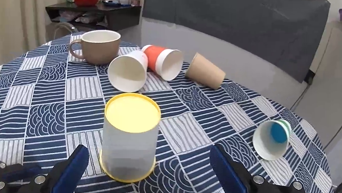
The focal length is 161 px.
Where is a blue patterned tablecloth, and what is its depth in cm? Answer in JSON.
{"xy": [25, 116], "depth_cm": 22.1}
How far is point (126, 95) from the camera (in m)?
0.166
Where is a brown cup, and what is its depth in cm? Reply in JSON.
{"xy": [205, 75], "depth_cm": 35.2}
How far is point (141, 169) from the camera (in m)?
0.172
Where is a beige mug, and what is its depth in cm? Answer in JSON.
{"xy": [99, 46], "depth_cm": 33.1}
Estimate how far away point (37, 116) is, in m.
0.229
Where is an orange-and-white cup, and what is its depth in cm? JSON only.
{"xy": [165, 60], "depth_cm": 32.8}
